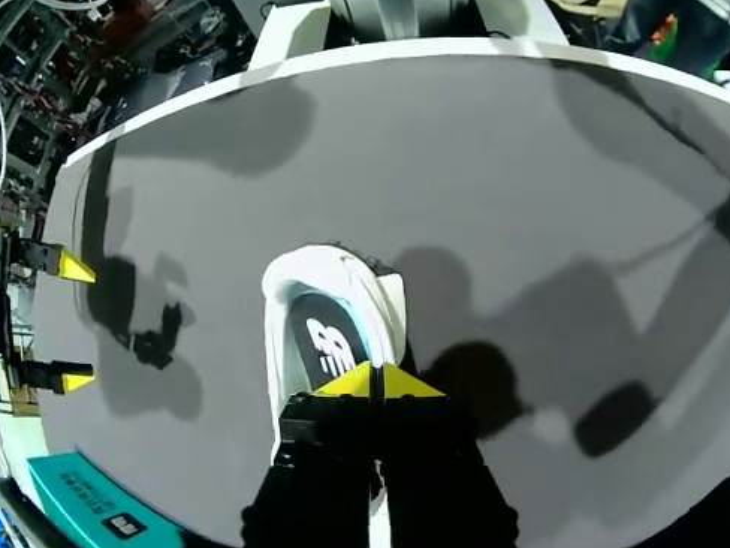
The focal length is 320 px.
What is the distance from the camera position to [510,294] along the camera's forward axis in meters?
0.247

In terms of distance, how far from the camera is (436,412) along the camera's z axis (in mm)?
80

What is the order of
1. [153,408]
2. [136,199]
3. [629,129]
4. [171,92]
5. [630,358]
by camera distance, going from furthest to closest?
[171,92] → [136,199] → [153,408] → [629,129] → [630,358]

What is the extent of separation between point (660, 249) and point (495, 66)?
0.275 meters

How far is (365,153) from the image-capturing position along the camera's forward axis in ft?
0.979

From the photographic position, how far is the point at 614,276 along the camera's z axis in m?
0.225

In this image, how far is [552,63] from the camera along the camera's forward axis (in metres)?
0.271

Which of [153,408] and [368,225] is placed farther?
[153,408]

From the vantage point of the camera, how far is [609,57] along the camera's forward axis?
25.8 centimetres

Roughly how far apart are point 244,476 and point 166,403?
12.8cm

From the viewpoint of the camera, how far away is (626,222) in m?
0.228

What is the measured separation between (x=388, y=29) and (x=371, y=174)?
0.471 meters

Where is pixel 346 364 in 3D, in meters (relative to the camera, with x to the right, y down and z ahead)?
(-0.013, 0.060, 0.203)

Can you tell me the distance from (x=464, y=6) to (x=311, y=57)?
465mm

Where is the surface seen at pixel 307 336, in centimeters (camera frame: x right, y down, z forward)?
(-3.8, 4.1, 20.6)

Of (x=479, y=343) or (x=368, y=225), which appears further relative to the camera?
(x=368, y=225)

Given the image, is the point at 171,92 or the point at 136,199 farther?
the point at 171,92

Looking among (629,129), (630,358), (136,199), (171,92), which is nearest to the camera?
(630,358)

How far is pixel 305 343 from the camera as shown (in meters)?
0.208

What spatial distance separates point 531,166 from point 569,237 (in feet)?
0.251

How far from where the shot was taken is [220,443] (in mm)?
283

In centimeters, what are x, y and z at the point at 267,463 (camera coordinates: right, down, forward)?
(-10.2, 19.2, 26.9)

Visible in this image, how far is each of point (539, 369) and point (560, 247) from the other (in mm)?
109
